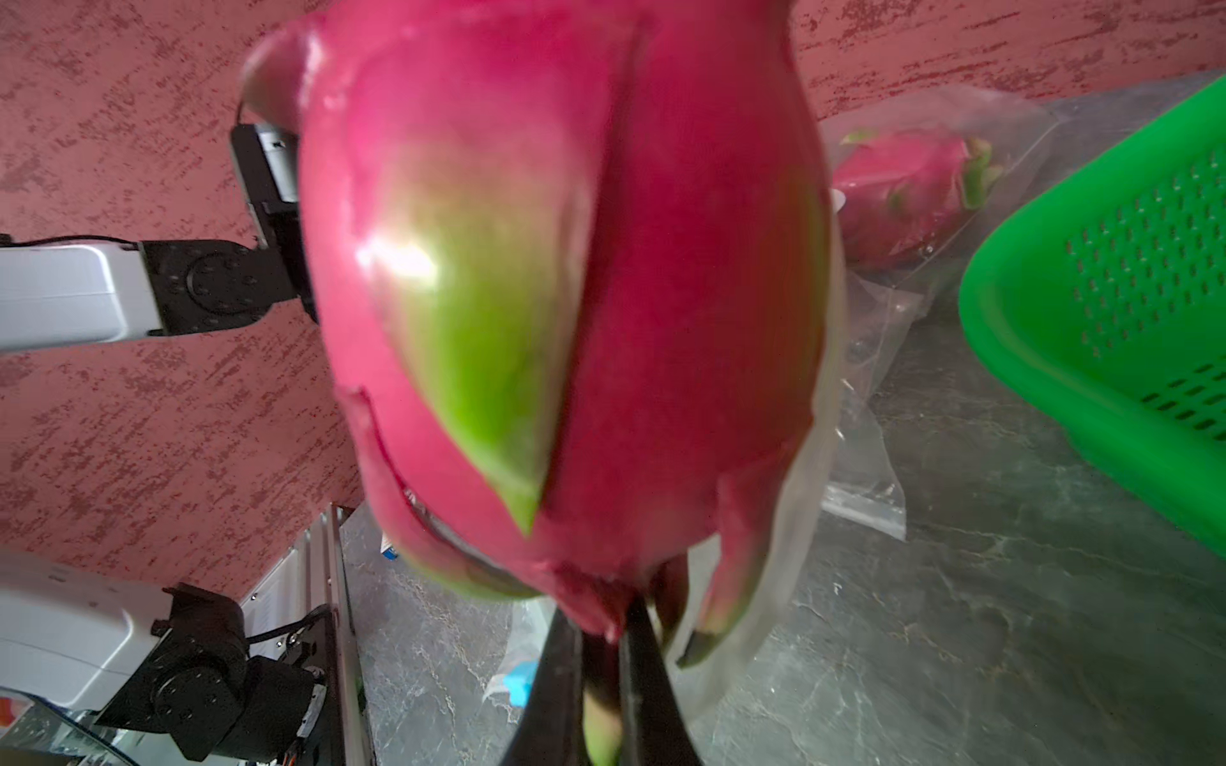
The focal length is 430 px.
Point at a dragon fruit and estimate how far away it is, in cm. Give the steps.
Pixel: (917, 179)
Edge pixels: (913, 129), (924, 256)
Span in the image = √((924 − 913)² + (256 − 129)²) = 127 px
Actual span ≈ 7.8 cm
Depth = focal length × actual span ÷ span in the image = 430 × 7.8 ÷ 127 = 26.4 cm
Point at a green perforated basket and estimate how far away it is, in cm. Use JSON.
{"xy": [1092, 304], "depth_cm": 20.4}
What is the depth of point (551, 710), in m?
0.064
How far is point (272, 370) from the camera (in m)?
0.572
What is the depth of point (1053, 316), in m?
0.202
